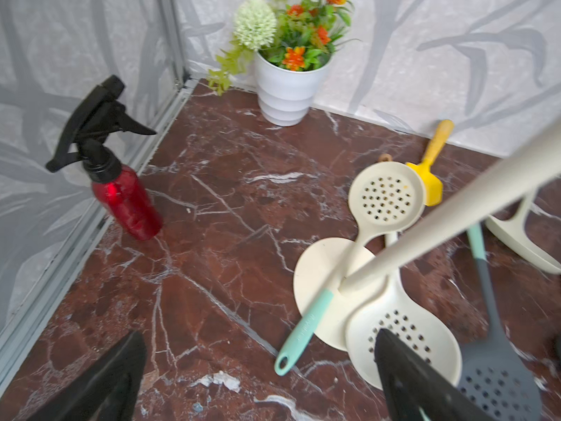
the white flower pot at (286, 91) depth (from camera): 0.382 meters.
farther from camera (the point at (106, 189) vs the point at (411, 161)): The point at (411, 161).
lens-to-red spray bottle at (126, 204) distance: 0.251 meters.
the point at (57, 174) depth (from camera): 0.307 meters.
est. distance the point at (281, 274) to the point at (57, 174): 0.343 meters.
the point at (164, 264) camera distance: 0.308 meters.
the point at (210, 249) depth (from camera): 0.328 meters.
